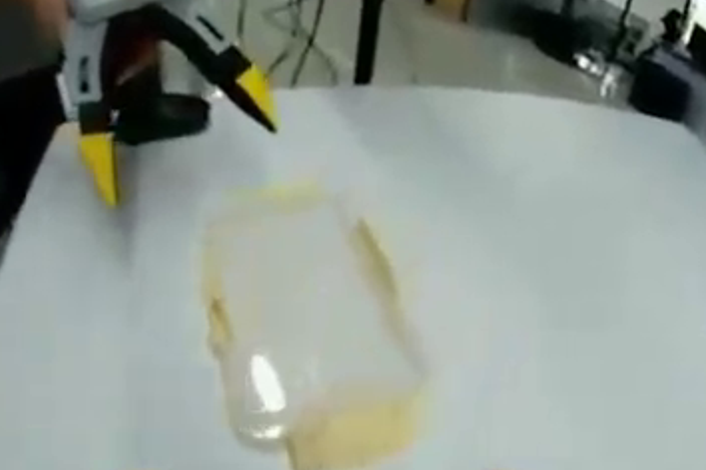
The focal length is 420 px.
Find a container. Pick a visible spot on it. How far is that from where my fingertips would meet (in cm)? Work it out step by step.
Where the fingertips would meet: pixel (355, 452), depth ≈ 12.8 cm
Container: pixel (306, 319), depth ≈ 24.8 cm
Forward = object depth - fingertip depth = 24.8 - 12.8 = 12.0 cm
Right of the fingertips ≈ -2.0 cm
Down from the fingertips ≈ -3.2 cm
Total distance = sqrt(forward^2 + right^2 + down^2) = sqrt(12.0^2 + (-2.0)^2 + (-3.2)^2) = 12.6 cm
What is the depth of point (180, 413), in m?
0.202
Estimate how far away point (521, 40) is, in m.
3.719
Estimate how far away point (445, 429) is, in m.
0.206
